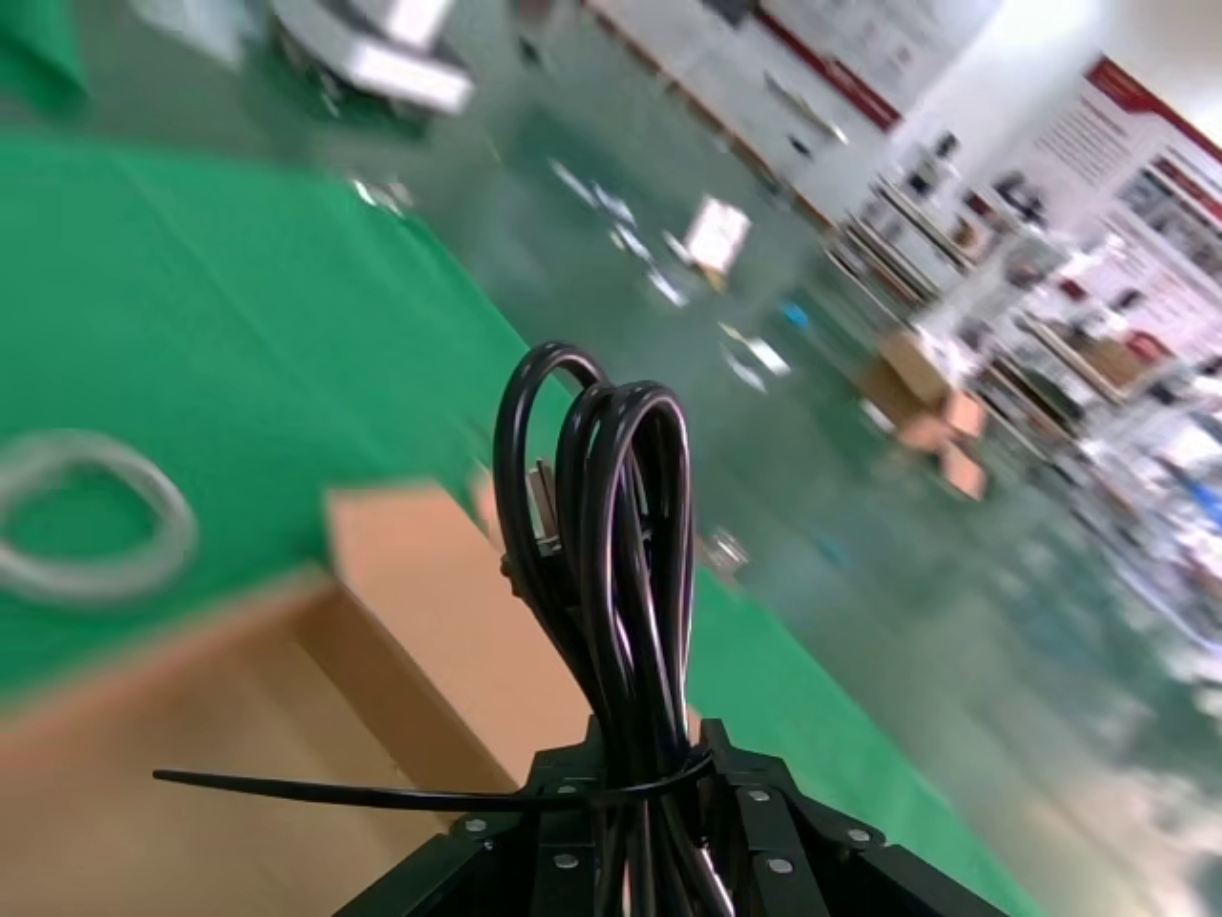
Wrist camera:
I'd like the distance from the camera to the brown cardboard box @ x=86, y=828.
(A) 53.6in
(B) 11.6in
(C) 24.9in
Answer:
(B) 11.6in
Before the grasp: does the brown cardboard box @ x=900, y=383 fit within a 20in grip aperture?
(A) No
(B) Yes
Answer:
(B) Yes
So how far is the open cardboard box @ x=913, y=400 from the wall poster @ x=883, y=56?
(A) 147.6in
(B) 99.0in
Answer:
(A) 147.6in
